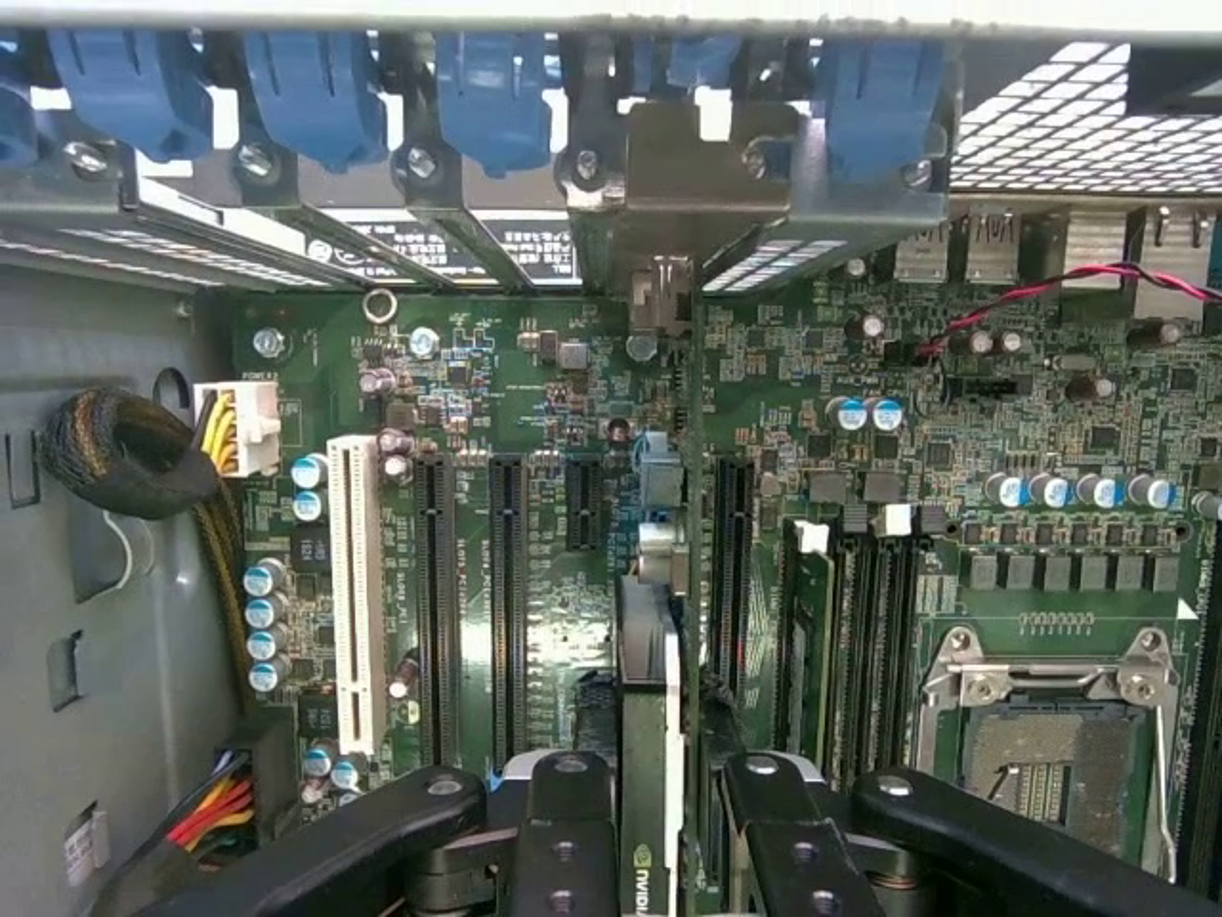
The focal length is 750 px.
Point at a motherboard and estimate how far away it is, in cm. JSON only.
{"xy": [951, 549], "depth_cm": 21.2}
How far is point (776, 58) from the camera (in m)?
0.09
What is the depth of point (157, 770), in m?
0.18
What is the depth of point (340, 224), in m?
0.11
